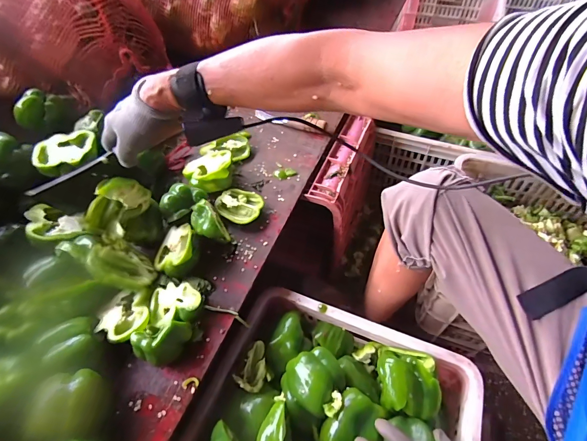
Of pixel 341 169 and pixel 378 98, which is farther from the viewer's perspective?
pixel 341 169

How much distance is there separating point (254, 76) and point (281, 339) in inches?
15.09

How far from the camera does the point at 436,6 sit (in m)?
1.343

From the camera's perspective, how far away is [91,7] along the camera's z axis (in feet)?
2.150

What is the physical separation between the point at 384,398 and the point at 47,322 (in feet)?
1.604

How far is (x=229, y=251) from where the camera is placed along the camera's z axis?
22.20 inches

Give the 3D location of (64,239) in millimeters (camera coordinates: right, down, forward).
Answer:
(-355, 30, 522)

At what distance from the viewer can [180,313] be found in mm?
474

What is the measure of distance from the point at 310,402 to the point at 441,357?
0.678 ft

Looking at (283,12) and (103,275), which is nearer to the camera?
(103,275)

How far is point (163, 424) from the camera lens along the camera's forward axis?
43.4 cm

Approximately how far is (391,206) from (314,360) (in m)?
0.267

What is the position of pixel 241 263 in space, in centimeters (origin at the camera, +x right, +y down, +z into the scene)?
(-8.6, 7.1, 55.3)

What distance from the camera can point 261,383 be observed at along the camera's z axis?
0.505 meters

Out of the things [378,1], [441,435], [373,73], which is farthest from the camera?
[378,1]

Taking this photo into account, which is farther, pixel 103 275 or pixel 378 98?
pixel 103 275

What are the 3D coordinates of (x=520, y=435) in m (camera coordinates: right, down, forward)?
(0.457, 0.433, 0.678)

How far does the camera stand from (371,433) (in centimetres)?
44.3

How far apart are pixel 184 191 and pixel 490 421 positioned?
2.509ft

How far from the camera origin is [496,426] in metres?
0.691

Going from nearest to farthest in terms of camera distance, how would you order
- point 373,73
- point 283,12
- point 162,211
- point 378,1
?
point 373,73
point 162,211
point 283,12
point 378,1

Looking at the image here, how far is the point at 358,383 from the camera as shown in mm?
501

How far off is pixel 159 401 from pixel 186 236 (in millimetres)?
233
